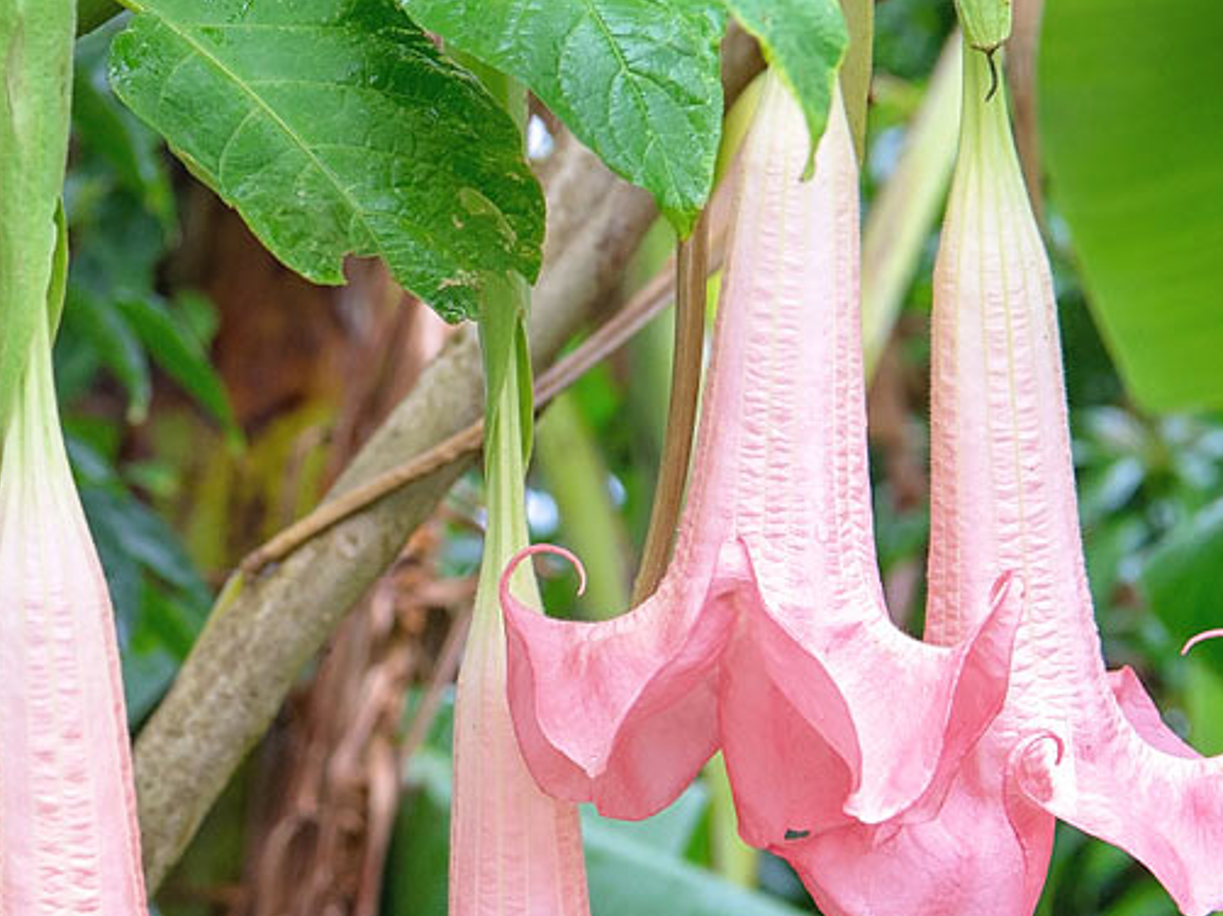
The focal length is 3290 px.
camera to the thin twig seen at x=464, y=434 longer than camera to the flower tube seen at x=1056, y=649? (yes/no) Yes
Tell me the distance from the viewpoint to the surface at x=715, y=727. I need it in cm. 80.5 cm
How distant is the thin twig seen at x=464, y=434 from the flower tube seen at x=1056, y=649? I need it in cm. 30.5 cm
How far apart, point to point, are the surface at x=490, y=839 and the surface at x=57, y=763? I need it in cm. 13.8 cm
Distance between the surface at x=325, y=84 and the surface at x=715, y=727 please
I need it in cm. 19.1 cm
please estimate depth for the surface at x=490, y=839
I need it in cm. 83.6 cm
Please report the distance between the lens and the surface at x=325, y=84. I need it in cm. 83.3 cm
